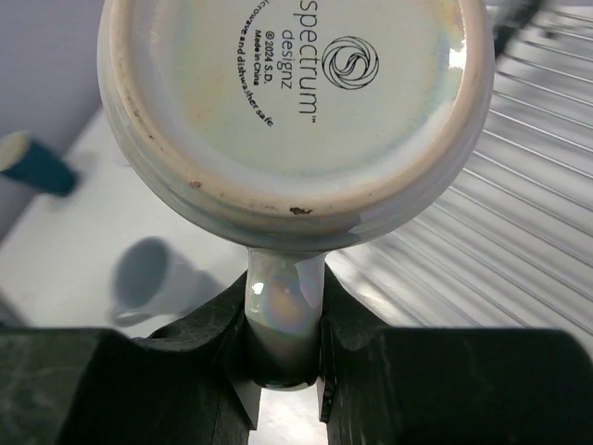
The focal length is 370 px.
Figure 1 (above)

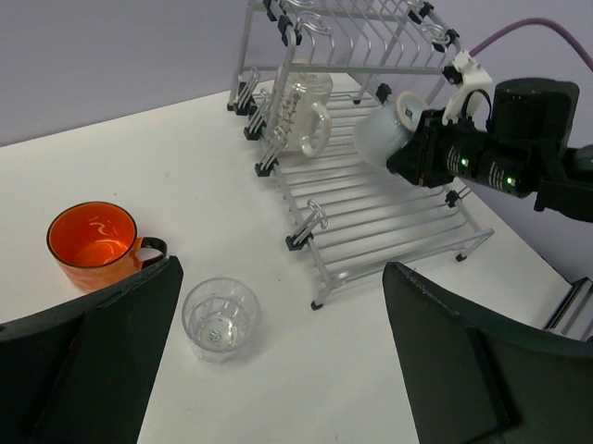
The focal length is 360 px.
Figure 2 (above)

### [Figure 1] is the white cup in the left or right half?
left

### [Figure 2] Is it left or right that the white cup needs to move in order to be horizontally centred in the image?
left

